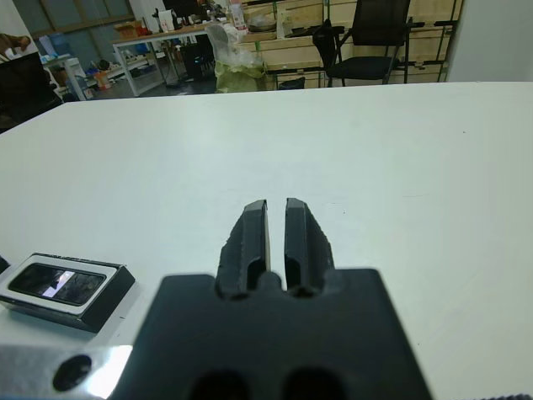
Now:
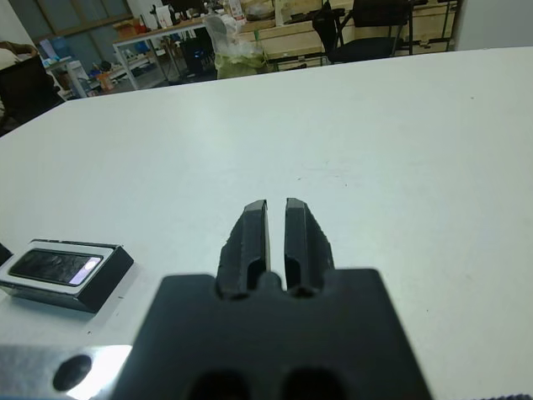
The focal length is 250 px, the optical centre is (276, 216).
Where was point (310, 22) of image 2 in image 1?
[310, 37]
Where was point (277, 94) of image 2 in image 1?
[278, 114]
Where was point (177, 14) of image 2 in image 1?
[179, 19]
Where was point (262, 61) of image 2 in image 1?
[261, 72]
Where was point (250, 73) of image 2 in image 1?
[250, 84]
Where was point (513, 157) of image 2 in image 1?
[500, 195]
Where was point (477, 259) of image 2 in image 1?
[464, 296]
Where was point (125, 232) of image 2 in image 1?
[126, 249]
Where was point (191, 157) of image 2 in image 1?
[193, 174]
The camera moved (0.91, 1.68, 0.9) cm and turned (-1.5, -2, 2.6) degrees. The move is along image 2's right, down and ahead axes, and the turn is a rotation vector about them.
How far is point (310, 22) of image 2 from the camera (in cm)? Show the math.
Same point in image 1: (310, 37)
Lens distortion: small
Without the rotation = (310, 37) rotated by (1.5, 2, -2.6) degrees = (311, 24)
Disparity in y = 24 - 22 = 2 px, too small to triangulate
Estimated depth: about 212.3 cm
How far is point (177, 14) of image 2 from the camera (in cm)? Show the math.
Same point in image 1: (179, 19)
Lens distortion: small
Without the rotation = (179, 19) rotated by (1.5, 2, -2.6) degrees = (178, 15)
Disparity in x = 178 - 177 = 1 px, too small to triangulate
Estimated depth: about 320.3 cm
